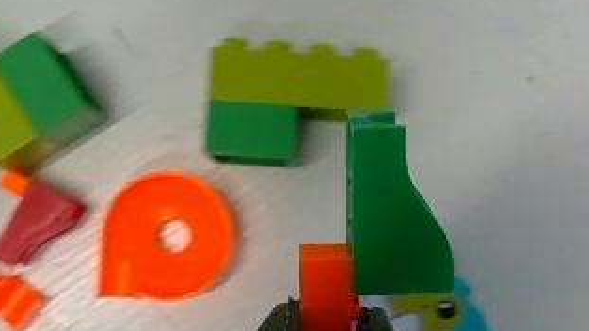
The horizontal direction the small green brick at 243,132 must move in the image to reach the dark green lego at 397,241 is right.
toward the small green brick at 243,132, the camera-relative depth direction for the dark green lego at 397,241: farther
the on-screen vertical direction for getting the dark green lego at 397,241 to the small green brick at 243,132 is up
